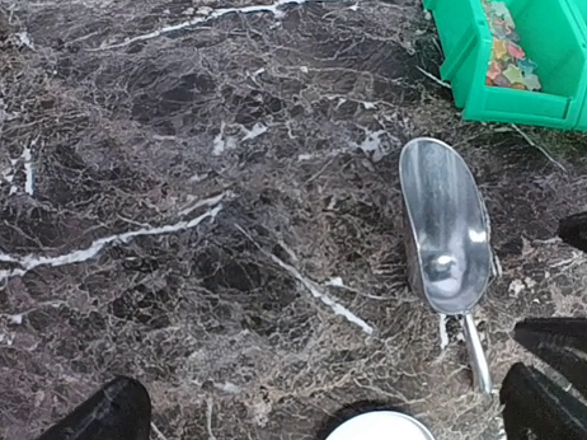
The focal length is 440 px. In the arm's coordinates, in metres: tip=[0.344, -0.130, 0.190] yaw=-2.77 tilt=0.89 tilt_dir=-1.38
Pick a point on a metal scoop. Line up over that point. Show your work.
Metal scoop: at (445, 210)
Spot straight below the gripper: (264, 382)
Offset right in the picture ~ 0.110 m
Offset up in the picture ~ 0.106 m
Picture right, in the arm's axes = (cos(yaw), sin(yaw)) = (cos(-2.77), sin(-2.77)) = (-0.932, -0.363)
Picture up, in the arm's axes = (-sin(yaw), cos(yaw)) = (0.363, -0.932)
Move = offset right * picture right + offset up * picture up = 0.110 * (-0.932, -0.363) + 0.106 * (0.363, -0.932) = (-0.064, -0.139) m
Goal = tip + move = (0.344, -0.130) + (-0.064, -0.139) = (0.280, -0.269) m
Length of the move = sqrt((-0.064)**2 + (-0.139)**2) = 0.153 m
Lined up to begin with (within 0.02 m)? 0.153 >= 0.02, so no
